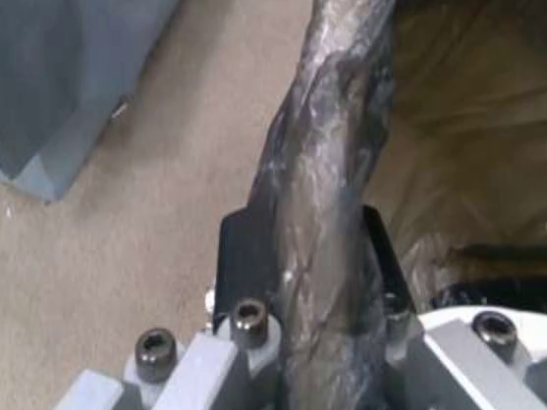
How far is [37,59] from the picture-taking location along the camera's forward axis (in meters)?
0.306

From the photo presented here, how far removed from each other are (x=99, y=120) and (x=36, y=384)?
213mm

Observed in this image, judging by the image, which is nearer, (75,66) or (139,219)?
(75,66)

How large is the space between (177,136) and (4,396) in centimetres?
25.8

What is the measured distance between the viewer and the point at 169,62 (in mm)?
592

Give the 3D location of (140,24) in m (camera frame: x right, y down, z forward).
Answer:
(-0.117, -0.119, 0.413)

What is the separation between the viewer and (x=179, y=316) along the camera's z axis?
44.0 centimetres

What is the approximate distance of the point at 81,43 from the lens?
1.110 ft

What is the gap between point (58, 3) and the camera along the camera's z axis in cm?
30.8

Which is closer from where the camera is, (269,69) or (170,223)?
(170,223)

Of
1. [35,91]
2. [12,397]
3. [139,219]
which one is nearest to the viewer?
[35,91]

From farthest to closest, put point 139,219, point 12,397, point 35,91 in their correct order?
point 139,219 > point 12,397 > point 35,91

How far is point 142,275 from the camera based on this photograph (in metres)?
0.458

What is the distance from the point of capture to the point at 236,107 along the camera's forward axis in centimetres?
56.4

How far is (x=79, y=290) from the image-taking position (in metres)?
0.446

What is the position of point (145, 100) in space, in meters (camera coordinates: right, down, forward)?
(-0.153, -0.092, 0.561)

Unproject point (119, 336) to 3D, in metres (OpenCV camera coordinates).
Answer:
(-0.139, 0.089, 0.427)

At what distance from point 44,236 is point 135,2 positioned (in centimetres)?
20.3

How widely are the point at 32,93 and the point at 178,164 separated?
21.7 centimetres

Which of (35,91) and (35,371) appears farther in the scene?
(35,371)

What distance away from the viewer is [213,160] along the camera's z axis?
1.727ft

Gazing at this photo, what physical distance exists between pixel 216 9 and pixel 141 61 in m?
0.238

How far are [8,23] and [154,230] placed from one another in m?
0.231
